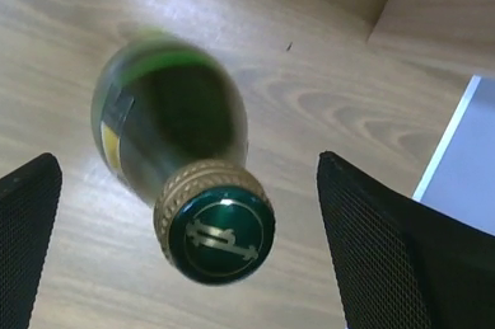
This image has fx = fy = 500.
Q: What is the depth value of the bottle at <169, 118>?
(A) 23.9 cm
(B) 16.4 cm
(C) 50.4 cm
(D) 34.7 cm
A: (B) 16.4 cm
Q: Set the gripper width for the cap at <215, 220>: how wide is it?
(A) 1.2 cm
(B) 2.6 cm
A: (B) 2.6 cm
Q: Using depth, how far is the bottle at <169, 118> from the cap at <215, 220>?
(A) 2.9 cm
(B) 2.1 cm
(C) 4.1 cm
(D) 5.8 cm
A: (D) 5.8 cm
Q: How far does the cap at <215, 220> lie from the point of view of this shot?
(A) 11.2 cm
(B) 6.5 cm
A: (A) 11.2 cm
